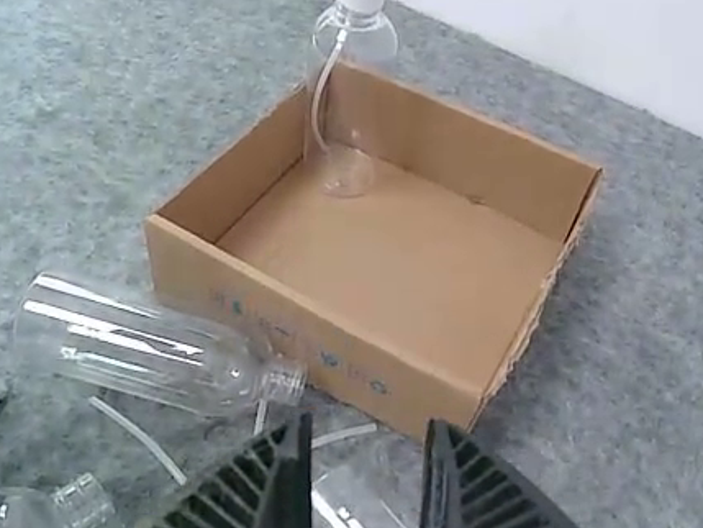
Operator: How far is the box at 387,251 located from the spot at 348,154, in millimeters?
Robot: 62
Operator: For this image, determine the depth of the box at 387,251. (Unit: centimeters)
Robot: 40.3
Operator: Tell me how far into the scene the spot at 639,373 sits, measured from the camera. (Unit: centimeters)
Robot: 36.4
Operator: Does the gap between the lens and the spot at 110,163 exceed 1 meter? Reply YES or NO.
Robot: NO.
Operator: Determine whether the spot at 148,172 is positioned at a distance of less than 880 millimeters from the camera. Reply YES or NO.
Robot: YES.
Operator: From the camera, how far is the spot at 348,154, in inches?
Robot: 16.6
